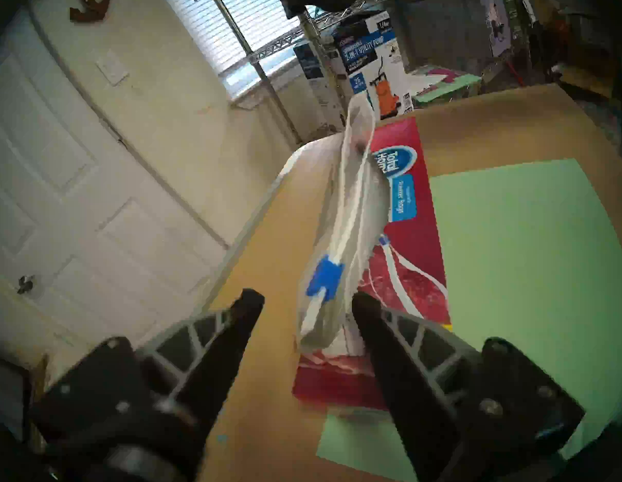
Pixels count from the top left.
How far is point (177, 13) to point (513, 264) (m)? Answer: Best guess: 1.191 m.
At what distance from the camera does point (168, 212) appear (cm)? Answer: Around 99.6 cm.
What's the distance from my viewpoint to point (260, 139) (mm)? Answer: Roughly 1020 mm from the viewpoint.
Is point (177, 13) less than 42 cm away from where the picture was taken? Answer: no
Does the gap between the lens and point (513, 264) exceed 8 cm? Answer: yes
